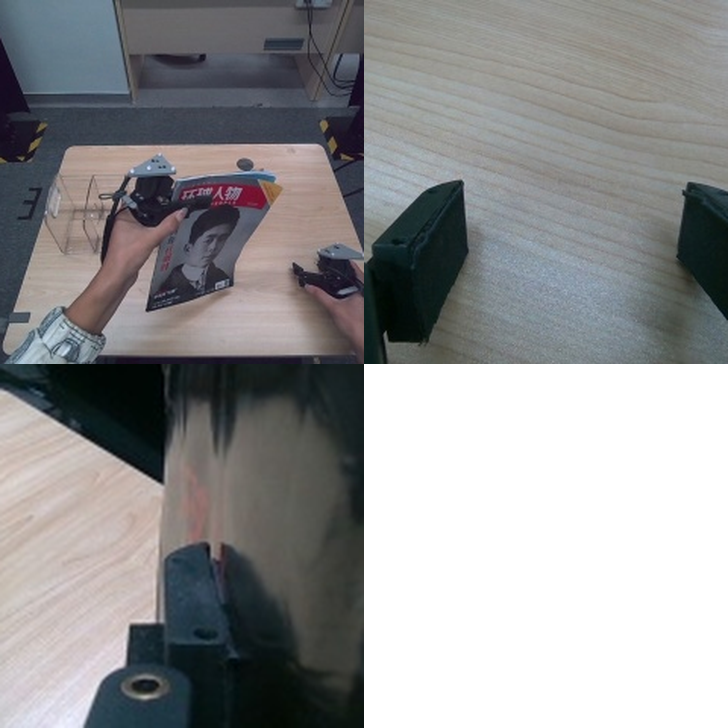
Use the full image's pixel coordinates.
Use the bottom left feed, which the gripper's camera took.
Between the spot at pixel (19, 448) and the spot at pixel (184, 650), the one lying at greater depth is the spot at pixel (19, 448).
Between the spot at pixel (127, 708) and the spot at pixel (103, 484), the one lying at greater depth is the spot at pixel (103, 484).
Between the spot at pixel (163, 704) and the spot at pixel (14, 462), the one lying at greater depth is the spot at pixel (14, 462).
